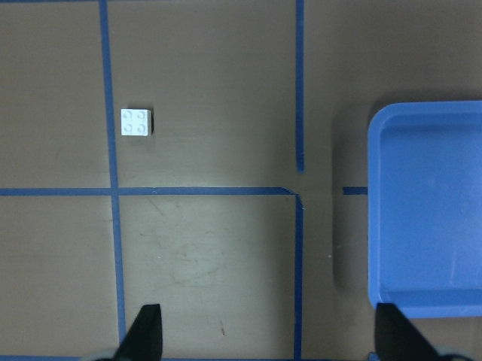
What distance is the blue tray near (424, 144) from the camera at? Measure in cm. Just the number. 44.6
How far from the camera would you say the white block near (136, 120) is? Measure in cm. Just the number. 43.5
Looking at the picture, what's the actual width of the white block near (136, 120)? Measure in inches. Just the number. 1.4
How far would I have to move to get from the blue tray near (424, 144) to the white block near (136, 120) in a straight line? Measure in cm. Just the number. 36.5
